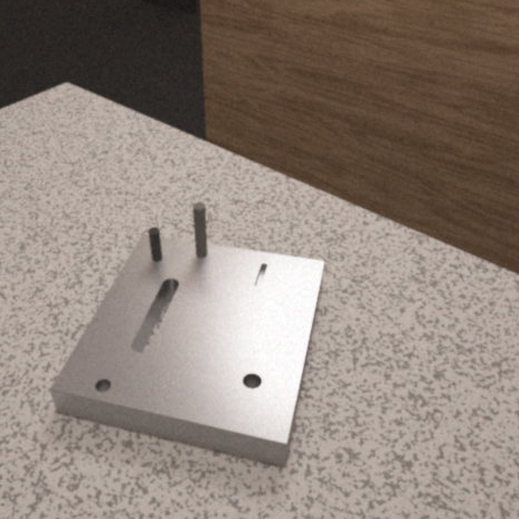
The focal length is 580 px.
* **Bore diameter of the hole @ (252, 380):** 1.3cm
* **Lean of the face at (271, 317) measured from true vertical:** 90 degrees
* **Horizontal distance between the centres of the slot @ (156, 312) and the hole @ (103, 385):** 7.1cm
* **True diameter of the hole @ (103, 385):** 1.0cm
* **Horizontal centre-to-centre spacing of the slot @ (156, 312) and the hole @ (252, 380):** 9.1cm
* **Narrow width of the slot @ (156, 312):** 1.3cm
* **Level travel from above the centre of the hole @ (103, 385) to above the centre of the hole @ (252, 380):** 9.7cm
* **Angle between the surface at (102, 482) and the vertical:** 90 degrees
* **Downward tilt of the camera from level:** 41 degrees
